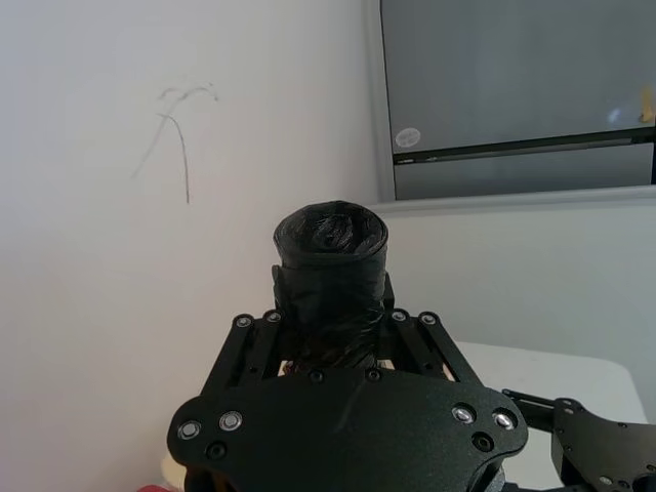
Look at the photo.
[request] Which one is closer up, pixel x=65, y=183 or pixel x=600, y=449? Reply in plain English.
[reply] Should be pixel x=600, y=449.
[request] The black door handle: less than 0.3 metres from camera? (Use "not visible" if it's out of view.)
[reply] not visible
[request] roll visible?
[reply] yes
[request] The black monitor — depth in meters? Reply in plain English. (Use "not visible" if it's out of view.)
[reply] not visible
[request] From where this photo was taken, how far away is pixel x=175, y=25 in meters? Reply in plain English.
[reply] Looks like 0.471 metres.
